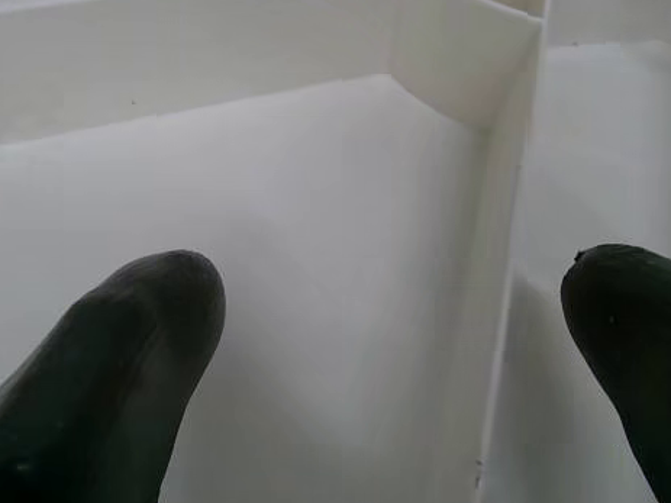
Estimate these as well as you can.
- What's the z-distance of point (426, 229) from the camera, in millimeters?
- 129 millimeters
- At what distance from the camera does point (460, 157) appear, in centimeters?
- 13.8 centimeters
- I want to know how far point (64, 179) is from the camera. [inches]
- 5.5 inches
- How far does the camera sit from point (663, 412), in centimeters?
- 7.5 centimeters
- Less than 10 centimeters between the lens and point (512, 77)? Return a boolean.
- false
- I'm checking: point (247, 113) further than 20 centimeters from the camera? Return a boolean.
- false
